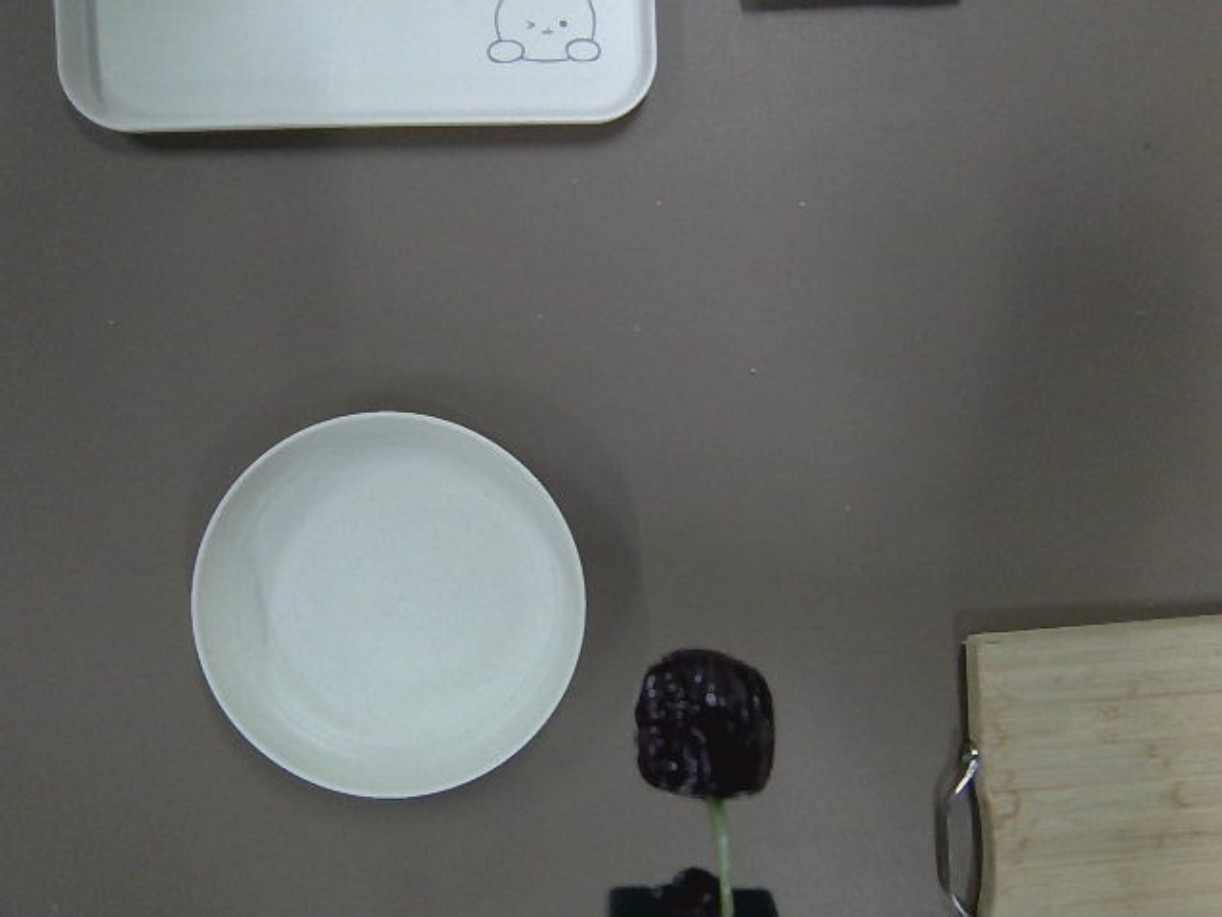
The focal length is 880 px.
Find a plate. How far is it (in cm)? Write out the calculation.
Pixel: (388, 591)
Edges: (191, 605), (583, 605)
Size in the image = 583 - 191 = 392 px
Real size ≈ 19.8 cm
Depth = focal length × real size / size in the image = 880 × 19.8 / 392 = 44.4 cm
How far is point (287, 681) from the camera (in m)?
0.47
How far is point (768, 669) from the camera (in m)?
0.49
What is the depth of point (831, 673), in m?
0.49
